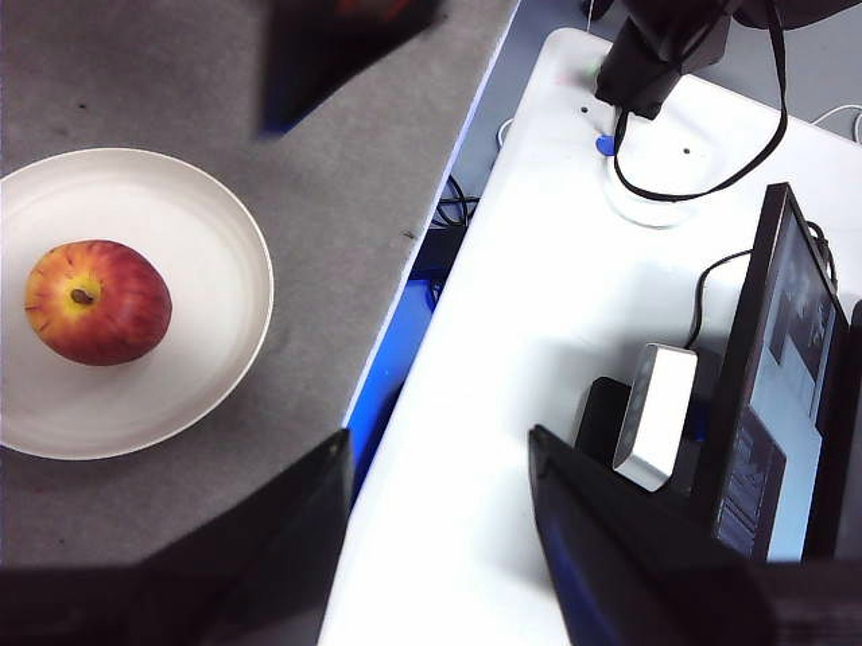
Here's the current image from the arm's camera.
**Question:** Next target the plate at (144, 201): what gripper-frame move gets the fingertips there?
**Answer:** 19.7 cm left, 0.5 cm up and 29.7 cm forward

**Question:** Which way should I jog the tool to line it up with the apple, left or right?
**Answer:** Left

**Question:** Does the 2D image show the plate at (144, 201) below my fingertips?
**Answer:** No

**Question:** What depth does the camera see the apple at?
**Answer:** Roughly 33.2 cm

